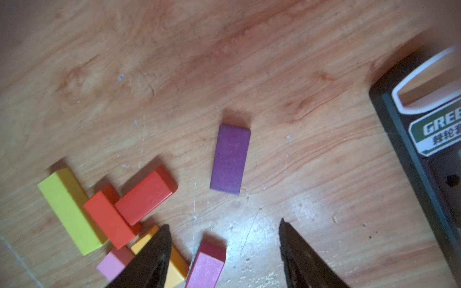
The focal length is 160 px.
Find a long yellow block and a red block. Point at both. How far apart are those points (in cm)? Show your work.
Long yellow block: at (66, 197), depth ≈ 17.5 cm
Red block: at (120, 233), depth ≈ 17.3 cm
Offset across the image ≈ 7.0 cm
Depth offset = 17.5 - 17.3 = 0.2 cm
Distance = √(offset across the image² + depth offset²) = √(7.0² + 0.2²) = 7.0 cm
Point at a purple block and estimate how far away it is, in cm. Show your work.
Position in the image: (233, 143)
Opposite edges: (223, 191), (235, 126)
Apparent size = √((235 - 223)² + (191 - 126)²) = 66 px
Actual size ≈ 5.9 cm
Distance from the camera = focal length × actual size / apparent size = 160 × 5.9 / 66 = 14.3 cm
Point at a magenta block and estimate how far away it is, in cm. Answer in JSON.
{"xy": [117, 259], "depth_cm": 17.8}
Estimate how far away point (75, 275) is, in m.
0.21
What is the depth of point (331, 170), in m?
0.16
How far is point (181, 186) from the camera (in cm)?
17.5
